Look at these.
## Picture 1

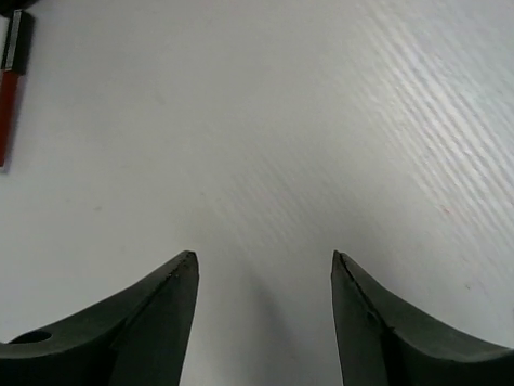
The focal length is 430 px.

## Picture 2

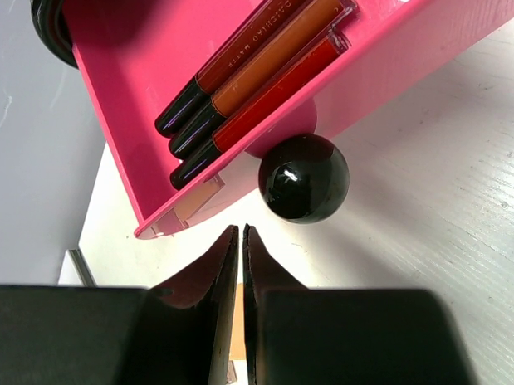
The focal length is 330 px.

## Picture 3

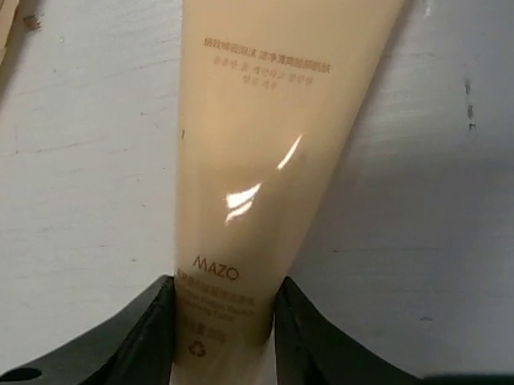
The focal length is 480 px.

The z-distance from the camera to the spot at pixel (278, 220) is 12.3 cm.
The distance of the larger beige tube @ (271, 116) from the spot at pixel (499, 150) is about 5.6 cm.
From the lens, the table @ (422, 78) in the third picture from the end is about 20.9 cm away.
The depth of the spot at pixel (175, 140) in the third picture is 14.5 cm.
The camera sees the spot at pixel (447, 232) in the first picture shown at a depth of 20.6 cm.
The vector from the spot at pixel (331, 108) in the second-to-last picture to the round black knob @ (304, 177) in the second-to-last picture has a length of 2.7 cm.
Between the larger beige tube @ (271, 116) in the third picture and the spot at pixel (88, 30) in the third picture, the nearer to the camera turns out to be the larger beige tube @ (271, 116) in the third picture.
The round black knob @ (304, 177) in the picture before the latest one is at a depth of 11.0 cm.
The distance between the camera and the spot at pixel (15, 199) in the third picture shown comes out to 17.6 cm.
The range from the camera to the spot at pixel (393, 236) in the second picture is 21.3 cm.
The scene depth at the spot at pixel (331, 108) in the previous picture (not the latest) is 11.5 cm.
